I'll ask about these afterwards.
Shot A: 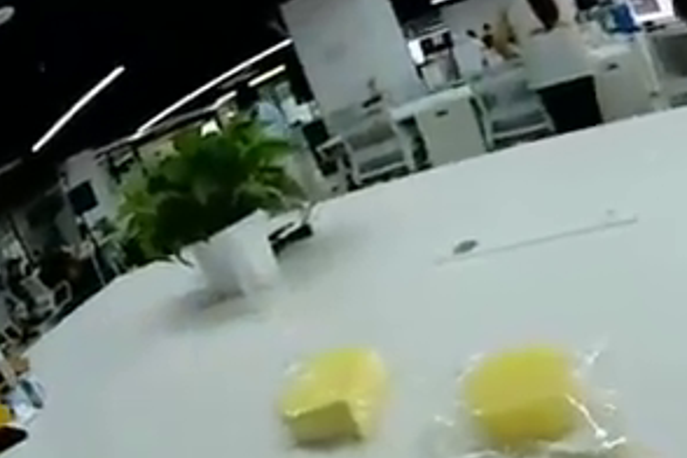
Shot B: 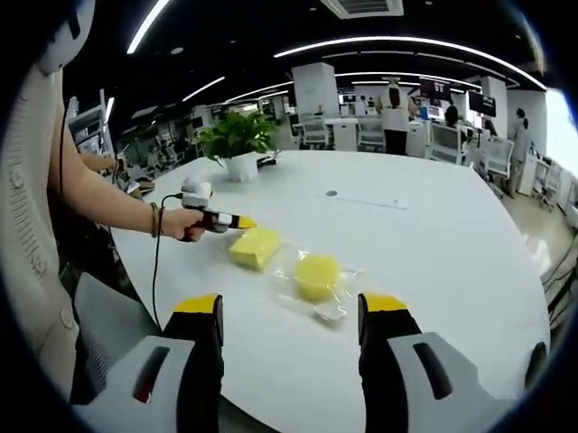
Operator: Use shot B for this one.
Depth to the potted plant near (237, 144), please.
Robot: 75.1 cm
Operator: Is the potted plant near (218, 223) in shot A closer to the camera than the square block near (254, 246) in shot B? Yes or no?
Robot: no
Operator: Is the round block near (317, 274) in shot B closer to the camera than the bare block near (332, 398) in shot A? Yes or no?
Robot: yes
